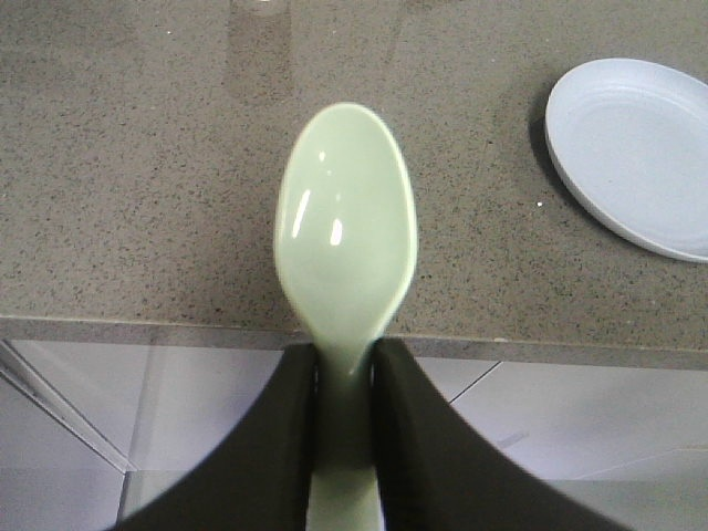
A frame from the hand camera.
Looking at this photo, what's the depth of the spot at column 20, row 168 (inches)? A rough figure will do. 16in.
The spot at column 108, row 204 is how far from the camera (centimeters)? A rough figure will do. 41cm.
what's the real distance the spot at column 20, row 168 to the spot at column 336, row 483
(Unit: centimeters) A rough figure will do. 40cm.
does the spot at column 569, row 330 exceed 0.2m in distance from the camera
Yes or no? Yes.
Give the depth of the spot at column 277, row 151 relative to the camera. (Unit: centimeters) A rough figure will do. 46cm.
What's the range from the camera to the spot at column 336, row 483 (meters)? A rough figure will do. 0.11m.
